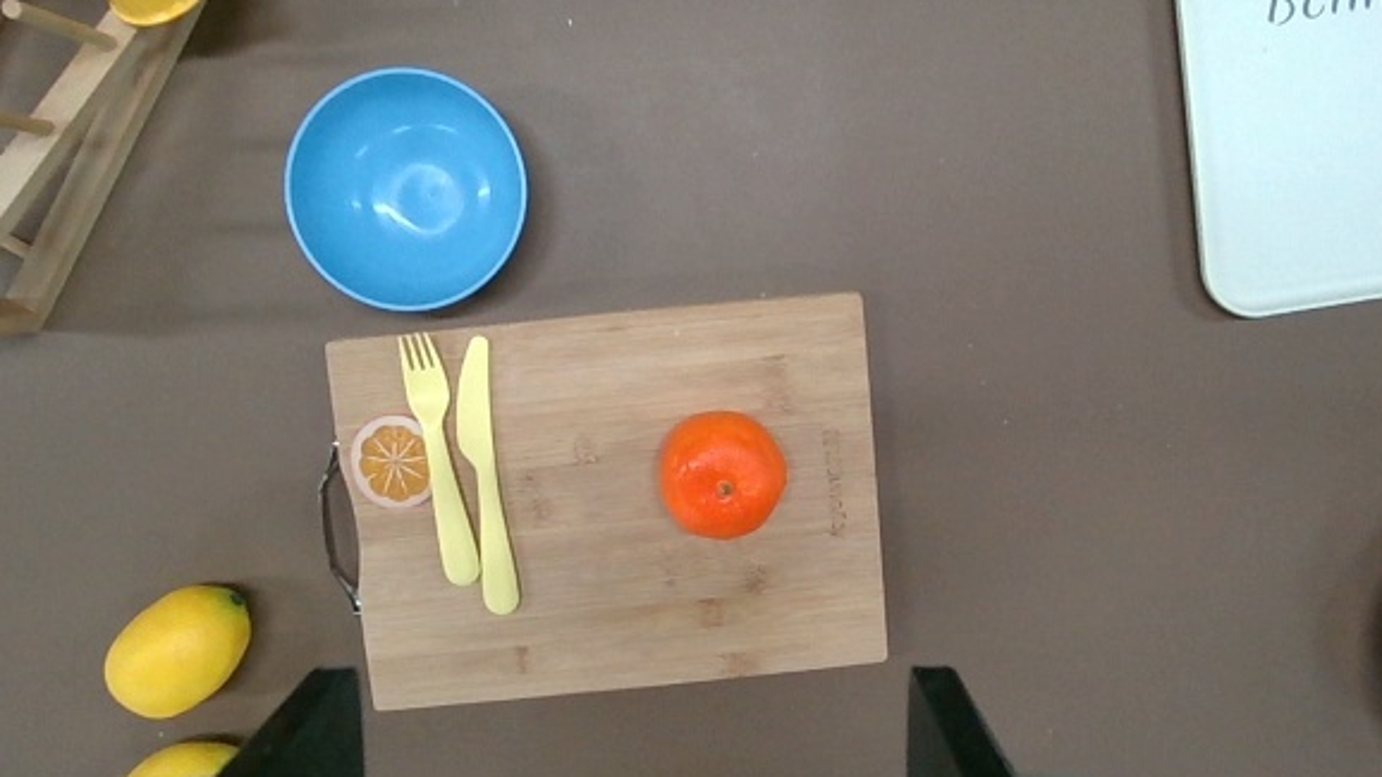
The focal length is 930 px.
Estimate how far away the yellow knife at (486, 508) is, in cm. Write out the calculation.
Physical span: about 16.4 cm
Edges: (468, 351), (499, 612)
Apparent span = sqrt((499 - 468)^2 + (612 - 351)^2) = 263 px
Distance from the camera = focal length * physical span / apparent span = 930 * 16.4 / 263 = 58.0 cm
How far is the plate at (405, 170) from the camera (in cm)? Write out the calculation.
Physical span: about 13.3 cm
Edges: (285, 188), (527, 188)
Apparent span = 527 - 285 = 242 px
Distance from the camera = focal length * physical span / apparent span = 930 * 13.3 / 242 = 51.1 cm
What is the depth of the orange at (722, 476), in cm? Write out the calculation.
Physical span: about 7.2 cm
Edges: (722, 412), (722, 539)
Apparent span = 539 - 412 = 127 px
Distance from the camera = focal length * physical span / apparent span = 930 * 7.2 / 127 = 52.7 cm
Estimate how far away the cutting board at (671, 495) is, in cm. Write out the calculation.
Physical span: about 32.2 cm
Edges: (356, 524), (873, 477)
Apparent span = sqrt((873 - 356)^2 + (524 - 477)^2) = 519 px
Distance from the camera = focal length * physical span / apparent span = 930 * 32.2 / 519 = 57.7 cm
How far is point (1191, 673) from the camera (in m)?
0.609
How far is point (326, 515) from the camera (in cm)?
58.3
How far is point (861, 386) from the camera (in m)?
0.571
